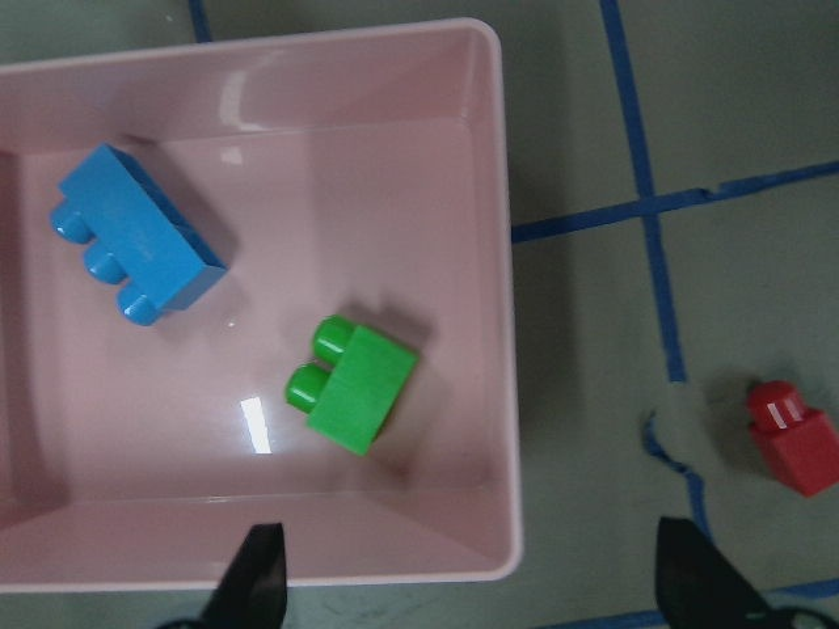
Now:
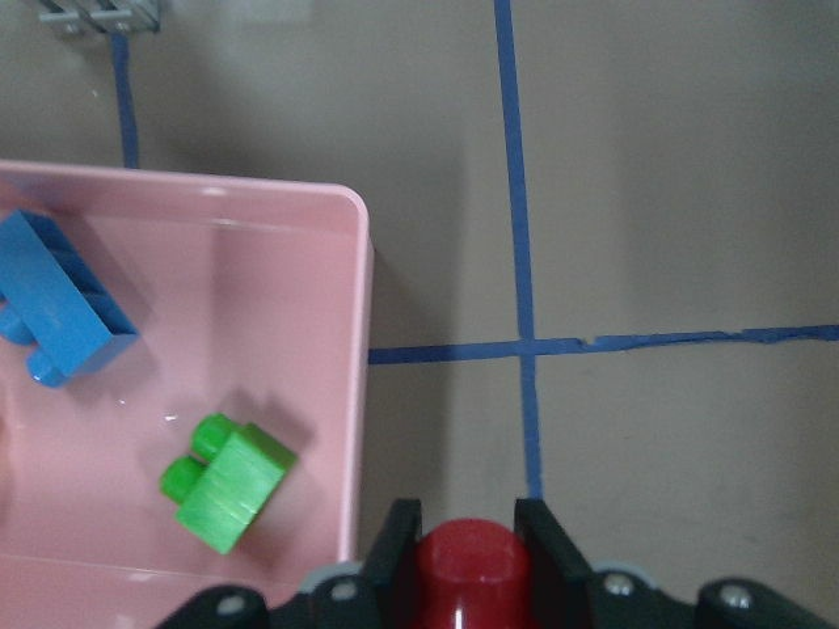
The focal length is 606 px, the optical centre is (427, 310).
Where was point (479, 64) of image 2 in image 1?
out of view
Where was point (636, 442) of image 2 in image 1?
[778, 289]
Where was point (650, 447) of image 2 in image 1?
[794, 292]
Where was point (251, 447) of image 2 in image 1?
[378, 340]
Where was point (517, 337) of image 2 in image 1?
[636, 196]
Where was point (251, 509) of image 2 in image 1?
[384, 406]
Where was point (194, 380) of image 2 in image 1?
[304, 292]
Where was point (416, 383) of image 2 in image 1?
[534, 261]
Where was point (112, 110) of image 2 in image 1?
[181, 29]
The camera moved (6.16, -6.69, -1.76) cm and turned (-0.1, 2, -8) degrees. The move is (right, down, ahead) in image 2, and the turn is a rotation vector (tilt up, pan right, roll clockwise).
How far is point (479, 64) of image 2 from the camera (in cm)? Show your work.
Match in image 1: out of view, so can't triangulate
Estimated depth ≈ 37.4 cm
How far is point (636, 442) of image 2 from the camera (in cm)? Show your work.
Match in image 1: (778, 289)
Lens distortion: small
Without the rotation = (778, 289) rotated by (0.1, -2, 8) degrees = (750, 335)
Parallax in x = 750 - 636 = 114 px
Pixels from centre = 750 - 427 = 323 px
Depth = (focal length · move right - pixels from centre · move ahead) / parallax = (606 · 6.16 - 323 · (-1.76)) / 114 = (3732.96 - (-568.48)) / 114 = 4301.44 / 114 = 37.7 cm
